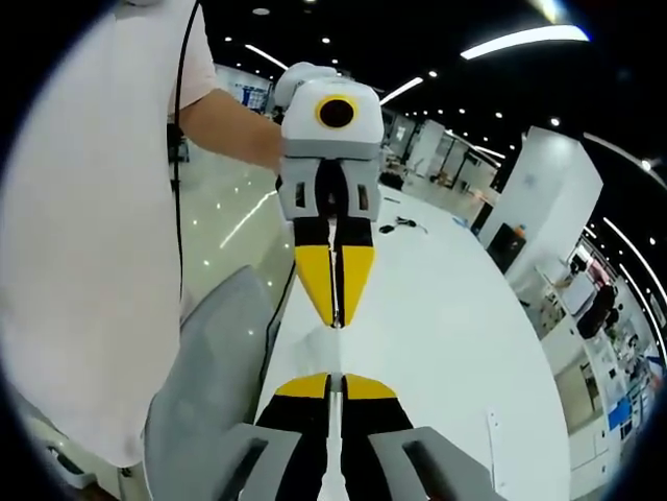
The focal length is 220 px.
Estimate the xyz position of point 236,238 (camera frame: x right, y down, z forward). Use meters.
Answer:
(-1.040, -0.310, 2.153)

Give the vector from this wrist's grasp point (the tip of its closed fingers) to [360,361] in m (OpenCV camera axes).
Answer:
(0.046, 0.155, 0.333)

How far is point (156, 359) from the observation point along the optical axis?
165 mm

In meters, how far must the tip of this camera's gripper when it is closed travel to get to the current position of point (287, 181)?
0.132

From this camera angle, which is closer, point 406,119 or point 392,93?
point 392,93

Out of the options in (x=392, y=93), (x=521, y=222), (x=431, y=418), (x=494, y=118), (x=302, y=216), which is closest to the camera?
(x=302, y=216)

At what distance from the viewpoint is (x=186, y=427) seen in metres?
0.182

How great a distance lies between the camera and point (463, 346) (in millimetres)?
576

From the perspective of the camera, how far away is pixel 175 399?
18.8cm

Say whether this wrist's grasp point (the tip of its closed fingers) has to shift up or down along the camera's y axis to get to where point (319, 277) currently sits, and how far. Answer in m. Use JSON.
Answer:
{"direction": "up", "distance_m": 0.049}

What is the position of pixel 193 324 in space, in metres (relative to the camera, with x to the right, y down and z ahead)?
(-0.210, 0.084, 0.272)

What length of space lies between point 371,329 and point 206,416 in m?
0.428

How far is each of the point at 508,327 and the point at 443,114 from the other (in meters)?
6.099

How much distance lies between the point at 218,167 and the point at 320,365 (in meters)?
4.260

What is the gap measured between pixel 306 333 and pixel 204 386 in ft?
0.883

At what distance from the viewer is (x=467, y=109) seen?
3.301 meters

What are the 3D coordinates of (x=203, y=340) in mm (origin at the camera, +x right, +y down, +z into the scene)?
(-195, 109, 275)

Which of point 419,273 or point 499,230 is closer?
point 419,273

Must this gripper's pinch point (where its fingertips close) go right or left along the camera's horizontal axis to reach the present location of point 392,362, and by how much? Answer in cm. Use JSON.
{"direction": "right", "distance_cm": 12.7}

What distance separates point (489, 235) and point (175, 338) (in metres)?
3.505

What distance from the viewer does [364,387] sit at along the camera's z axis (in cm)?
8.8

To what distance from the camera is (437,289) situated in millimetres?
761

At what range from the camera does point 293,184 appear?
0.508ft

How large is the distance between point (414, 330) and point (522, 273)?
2634 mm

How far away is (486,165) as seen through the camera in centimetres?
449.9

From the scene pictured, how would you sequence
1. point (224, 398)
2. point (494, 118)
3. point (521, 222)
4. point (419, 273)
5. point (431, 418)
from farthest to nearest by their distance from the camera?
point (494, 118) > point (521, 222) > point (419, 273) > point (431, 418) > point (224, 398)

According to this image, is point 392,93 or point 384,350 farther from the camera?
point 392,93
